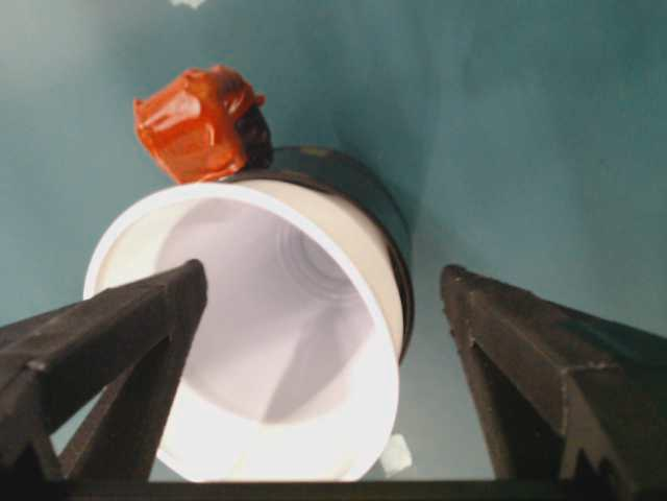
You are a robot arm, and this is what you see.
the surface at (413, 167) distance from lens - 22 centimeters.
the surface at (1, 300) depth - 25 centimeters.
closer to viewer the surface at (74, 337) vs the surface at (338, 54) - The surface at (74, 337).
the surface at (105, 271) distance to camera - 15 centimeters.
point-to-point distance the surface at (545, 318)–the surface at (434, 153) - 14 centimeters.
closer one (the surface at (434, 153), the surface at (545, 318)) - The surface at (545, 318).
line length the surface at (74, 337) to the surface at (1, 300) - 20 centimeters.
